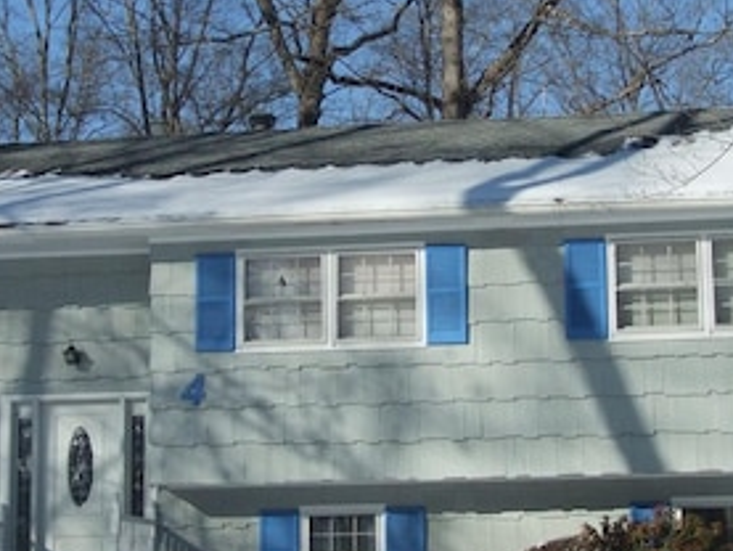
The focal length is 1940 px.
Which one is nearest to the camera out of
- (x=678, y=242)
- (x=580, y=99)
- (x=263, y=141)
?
(x=678, y=242)

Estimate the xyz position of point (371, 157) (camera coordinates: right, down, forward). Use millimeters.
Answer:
(52, -1148, 18877)

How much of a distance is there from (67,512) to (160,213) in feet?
9.87

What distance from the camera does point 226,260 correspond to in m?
17.5

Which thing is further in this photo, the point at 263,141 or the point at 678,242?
the point at 263,141

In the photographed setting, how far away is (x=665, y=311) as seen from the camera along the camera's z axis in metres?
17.0

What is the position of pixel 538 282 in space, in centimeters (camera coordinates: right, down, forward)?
(152, 6, 1715)

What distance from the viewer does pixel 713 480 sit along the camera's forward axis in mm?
16998

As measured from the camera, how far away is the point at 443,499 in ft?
57.5

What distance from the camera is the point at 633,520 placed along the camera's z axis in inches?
673

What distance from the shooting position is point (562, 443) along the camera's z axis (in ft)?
55.4

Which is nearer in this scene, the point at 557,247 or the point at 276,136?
the point at 557,247

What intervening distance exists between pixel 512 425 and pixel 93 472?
159 inches

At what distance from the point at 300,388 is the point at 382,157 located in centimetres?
275

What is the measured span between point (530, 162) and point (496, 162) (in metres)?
0.32

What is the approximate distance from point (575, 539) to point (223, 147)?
6.04 metres

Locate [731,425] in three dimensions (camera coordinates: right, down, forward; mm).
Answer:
(3123, 1277, 16667)

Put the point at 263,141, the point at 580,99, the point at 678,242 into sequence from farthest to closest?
the point at 580,99
the point at 263,141
the point at 678,242

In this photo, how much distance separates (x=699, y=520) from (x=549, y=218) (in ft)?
9.52

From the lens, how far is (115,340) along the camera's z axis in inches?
717

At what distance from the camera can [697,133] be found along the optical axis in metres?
18.5

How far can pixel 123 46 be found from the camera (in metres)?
34.1
